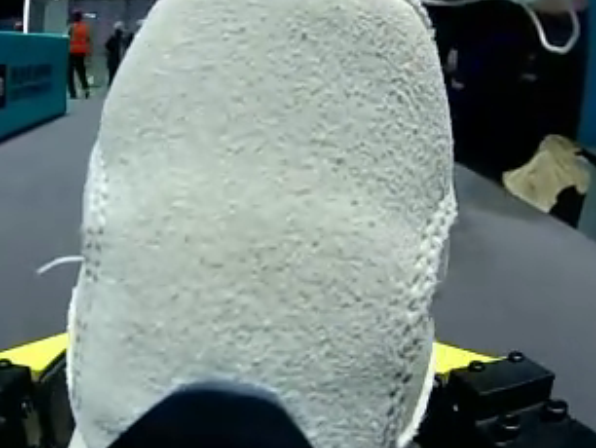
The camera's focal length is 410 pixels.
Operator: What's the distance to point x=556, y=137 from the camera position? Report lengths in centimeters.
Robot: 209.9 cm
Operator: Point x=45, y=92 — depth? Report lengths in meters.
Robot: 0.529 m
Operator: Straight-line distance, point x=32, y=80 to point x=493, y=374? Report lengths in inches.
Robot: 24.6 in
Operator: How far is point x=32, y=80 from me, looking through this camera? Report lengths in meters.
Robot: 0.475 m
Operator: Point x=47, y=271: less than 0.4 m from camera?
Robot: yes
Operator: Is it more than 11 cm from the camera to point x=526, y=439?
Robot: no
